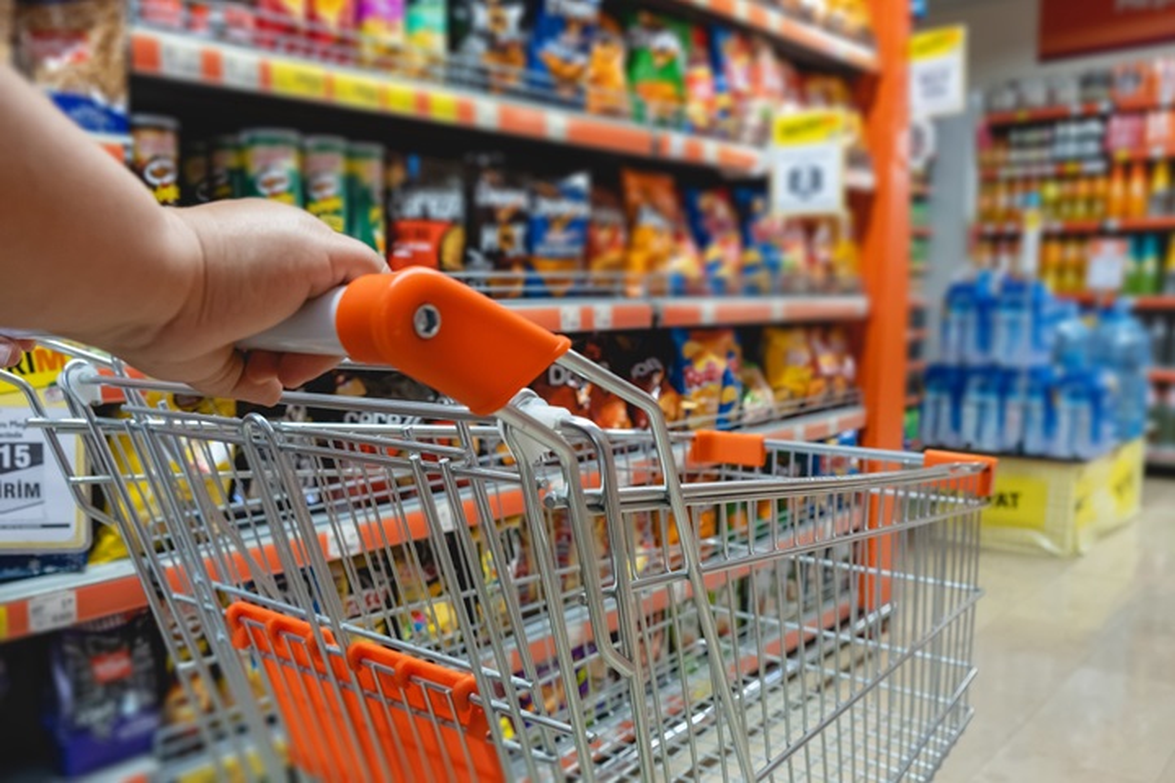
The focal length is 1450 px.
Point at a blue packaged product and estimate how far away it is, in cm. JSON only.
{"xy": [103, 692], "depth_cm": 212.4}
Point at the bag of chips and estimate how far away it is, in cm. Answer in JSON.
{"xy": [498, 229], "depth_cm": 270.3}
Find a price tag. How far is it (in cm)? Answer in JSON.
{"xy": [808, 163], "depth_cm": 304.7}
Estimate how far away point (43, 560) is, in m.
1.994
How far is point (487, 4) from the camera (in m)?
2.775
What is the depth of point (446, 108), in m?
2.501
